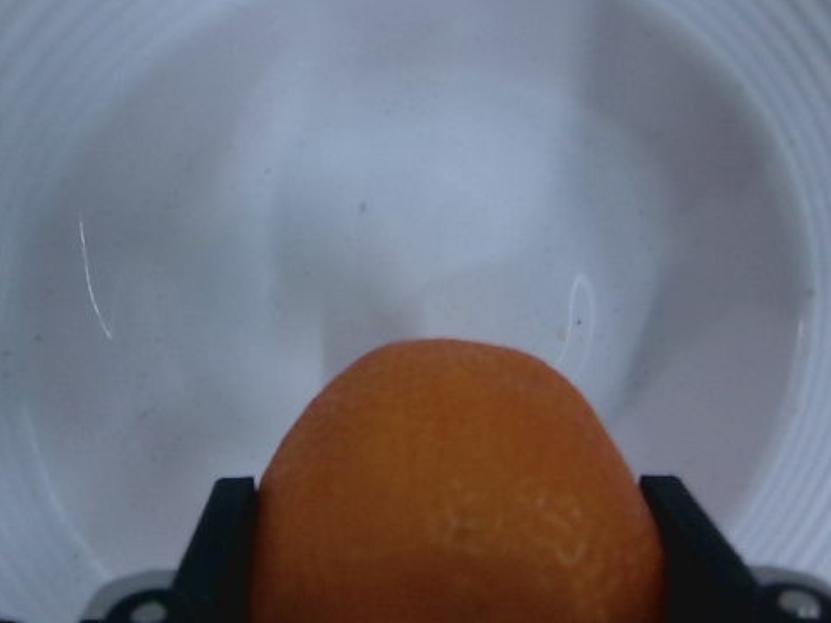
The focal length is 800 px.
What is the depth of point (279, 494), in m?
0.134
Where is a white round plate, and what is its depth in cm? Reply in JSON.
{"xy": [318, 85], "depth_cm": 15.8}
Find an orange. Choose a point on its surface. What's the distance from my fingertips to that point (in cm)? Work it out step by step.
Where the fingertips would meet: pixel (441, 512), depth: about 16.0 cm
Orange: pixel (450, 494), depth: about 11.7 cm
Ahead = object depth - fingertip depth = 11.7 - 16.0 = -4.3 cm
Right of the fingertips: about -0.2 cm
Down from the fingertips: about -1.8 cm
Total distance = sqrt(ahead^2 + right^2 + down^2) = sqrt((-4.3)^2 + (-0.2)^2 + (-1.8)^2) = 4.7 cm
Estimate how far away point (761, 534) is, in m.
0.186
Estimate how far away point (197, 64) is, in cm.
14.7
